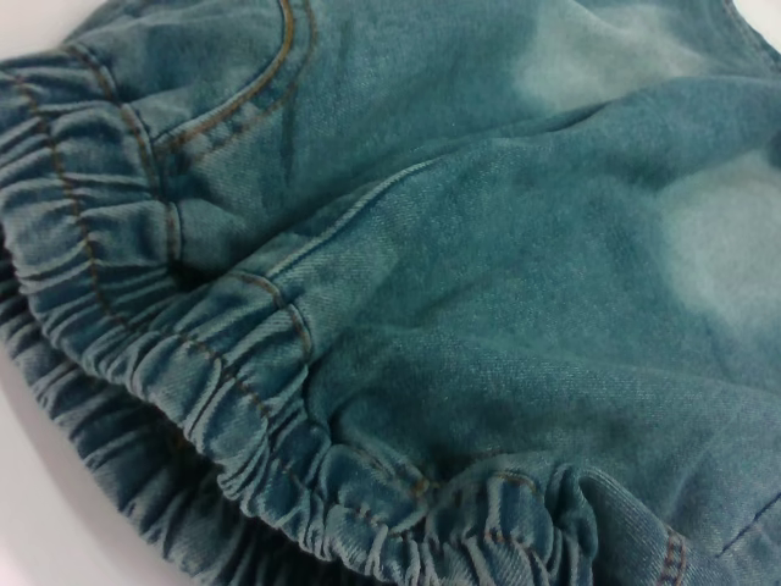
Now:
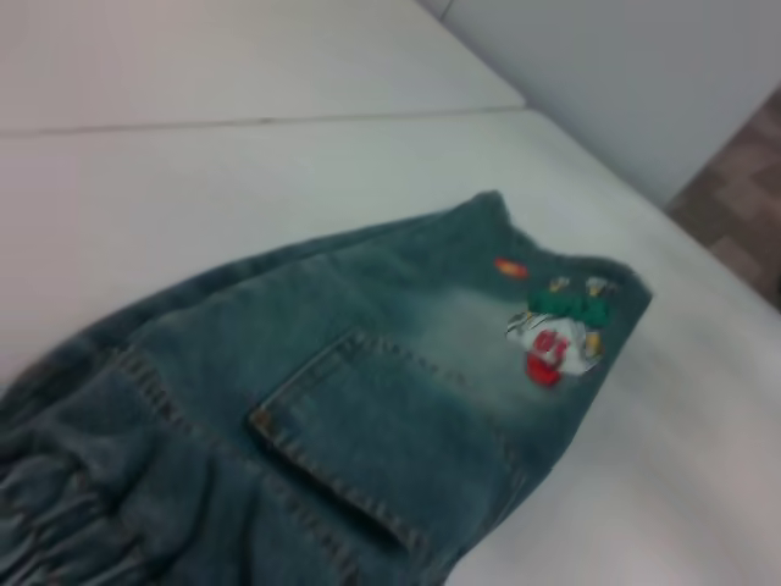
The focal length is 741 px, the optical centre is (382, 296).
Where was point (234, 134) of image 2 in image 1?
out of view
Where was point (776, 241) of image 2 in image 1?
out of view
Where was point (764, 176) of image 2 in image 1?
out of view
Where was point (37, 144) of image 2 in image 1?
out of view
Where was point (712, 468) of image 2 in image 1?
out of view
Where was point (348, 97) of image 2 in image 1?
out of view
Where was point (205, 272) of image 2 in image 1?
out of view
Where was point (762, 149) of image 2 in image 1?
out of view
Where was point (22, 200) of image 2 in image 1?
out of view
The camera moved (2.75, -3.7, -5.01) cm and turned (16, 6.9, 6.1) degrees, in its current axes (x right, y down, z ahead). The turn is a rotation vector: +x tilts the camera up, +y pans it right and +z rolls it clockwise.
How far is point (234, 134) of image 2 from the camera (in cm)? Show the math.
Match in image 1: out of view, so can't triangulate
Depth by eye ≈ 52.5 cm
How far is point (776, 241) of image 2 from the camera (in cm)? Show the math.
Match in image 1: out of view, so can't triangulate
Depth by eye ≈ 358.0 cm
